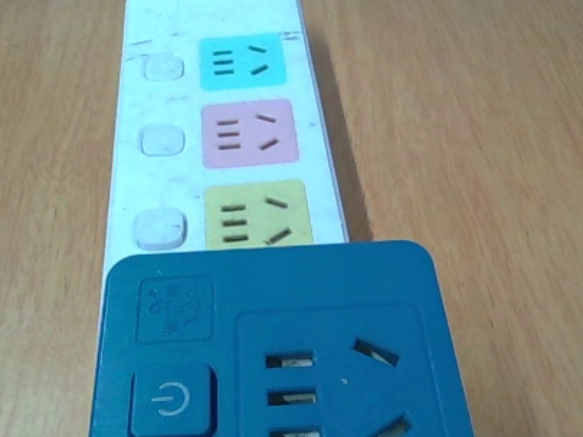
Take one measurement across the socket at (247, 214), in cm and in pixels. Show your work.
Real size ≈ 3.3 cm
Endpoints: (206, 217), (308, 211)
Size in the image = sqrt((308 - 206)^2 + (217 - 211)^2) = 102 px
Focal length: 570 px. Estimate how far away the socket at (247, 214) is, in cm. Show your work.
Distance from the camera = focal length * real size / size in the image = 570 * 3.3 / 102 = 18.4 cm
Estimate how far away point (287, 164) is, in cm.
19.7
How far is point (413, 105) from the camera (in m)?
0.259
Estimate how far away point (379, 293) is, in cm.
9.8
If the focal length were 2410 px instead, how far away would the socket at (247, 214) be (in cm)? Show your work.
Distance from the camera = focal length * real size / size in the image = 2410 * 3.3 / 102 = 78.0 cm
